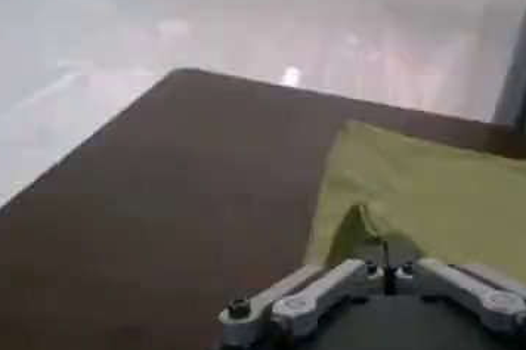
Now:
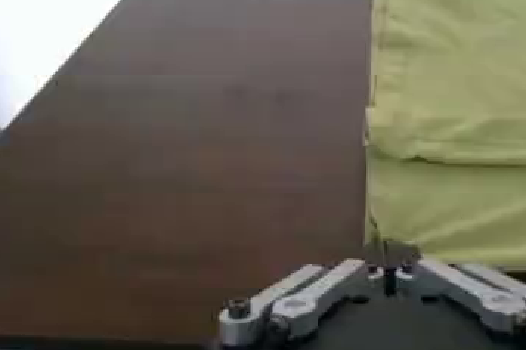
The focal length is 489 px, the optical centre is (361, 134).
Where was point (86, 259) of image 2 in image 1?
out of view
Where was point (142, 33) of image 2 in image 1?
[76, 211]
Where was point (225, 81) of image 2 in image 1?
[145, 291]
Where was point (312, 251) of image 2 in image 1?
out of view
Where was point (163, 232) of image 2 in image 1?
out of view
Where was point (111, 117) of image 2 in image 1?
[4, 323]
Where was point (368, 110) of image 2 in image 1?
out of view
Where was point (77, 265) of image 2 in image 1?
out of view
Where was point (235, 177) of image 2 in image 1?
out of view
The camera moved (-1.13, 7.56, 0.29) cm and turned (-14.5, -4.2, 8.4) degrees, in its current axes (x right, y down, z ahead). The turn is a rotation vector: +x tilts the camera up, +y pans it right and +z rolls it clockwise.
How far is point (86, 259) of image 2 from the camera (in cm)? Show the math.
Same point in image 1: out of view, so can't triangulate
Depth ≈ 24.3 cm
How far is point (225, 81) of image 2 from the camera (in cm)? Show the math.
Same point in image 1: (145, 291)
Lens distortion: small
Corrected for the turn = (145, 291) rotated by (14.5, 4.2, -8.4) degrees = (211, 185)
Disparity in y = 185 − 81 = 104 px
Pixels from centre = 185 − 134 = 51 px
Depth = (focal length × move down − pixels from centre × move ahead) / disparity = (489 × 7.56 − 51 × 0.29) / 104 = (3696.84 − 14.79) / 104 = 3682.05 / 104 = 35.4 cm
